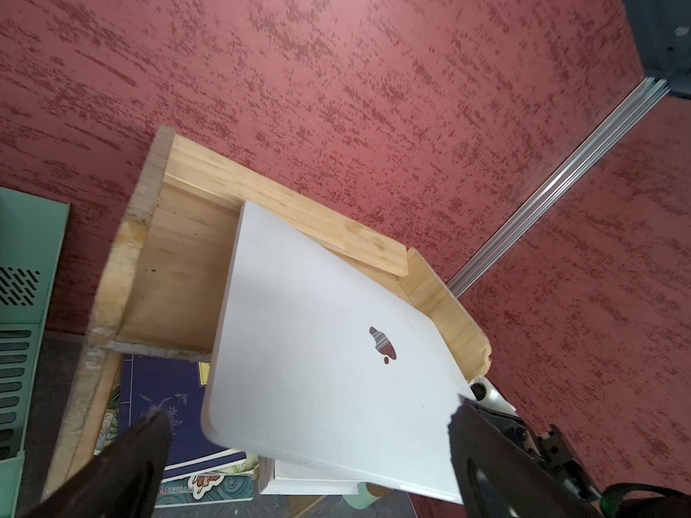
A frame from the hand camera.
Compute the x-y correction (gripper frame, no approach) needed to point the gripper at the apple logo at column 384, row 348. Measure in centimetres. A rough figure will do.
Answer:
Right: 7 centimeters; down: 10 centimeters.
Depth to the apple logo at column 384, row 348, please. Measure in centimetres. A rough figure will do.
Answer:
About 26 centimeters.
